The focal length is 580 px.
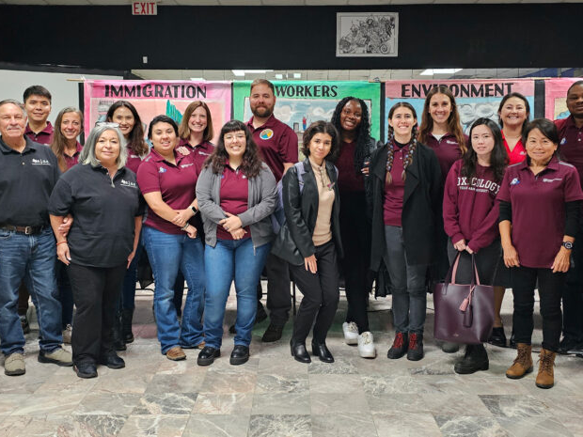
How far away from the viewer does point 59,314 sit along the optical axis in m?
3.69

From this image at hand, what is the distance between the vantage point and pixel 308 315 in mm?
3684

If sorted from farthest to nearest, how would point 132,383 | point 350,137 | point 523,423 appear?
point 350,137 > point 132,383 > point 523,423

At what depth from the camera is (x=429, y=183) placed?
362 centimetres

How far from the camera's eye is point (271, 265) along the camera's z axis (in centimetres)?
384

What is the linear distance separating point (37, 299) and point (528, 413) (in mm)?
2894

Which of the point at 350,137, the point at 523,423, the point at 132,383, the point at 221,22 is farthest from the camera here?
the point at 221,22

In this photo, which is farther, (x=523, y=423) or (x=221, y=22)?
(x=221, y=22)

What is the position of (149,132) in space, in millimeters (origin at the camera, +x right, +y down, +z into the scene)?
(-944, -567, 3880)

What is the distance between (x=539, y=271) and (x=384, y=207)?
1006 mm

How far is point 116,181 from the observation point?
341cm

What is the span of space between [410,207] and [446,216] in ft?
0.73

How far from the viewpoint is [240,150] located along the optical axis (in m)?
3.58

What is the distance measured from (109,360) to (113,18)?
17.3 ft

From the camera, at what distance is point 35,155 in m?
3.53

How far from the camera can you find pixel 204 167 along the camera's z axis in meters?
3.62

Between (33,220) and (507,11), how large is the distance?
20.5 ft

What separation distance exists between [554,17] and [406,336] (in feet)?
17.5

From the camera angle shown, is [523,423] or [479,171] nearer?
[523,423]

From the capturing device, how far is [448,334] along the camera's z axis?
3390 mm

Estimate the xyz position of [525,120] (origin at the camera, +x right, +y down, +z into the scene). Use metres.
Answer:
(1.56, -0.65, 3.84)

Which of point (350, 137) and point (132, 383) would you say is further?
point (350, 137)

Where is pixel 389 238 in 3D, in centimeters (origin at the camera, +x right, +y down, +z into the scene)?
(63, 13, 371)
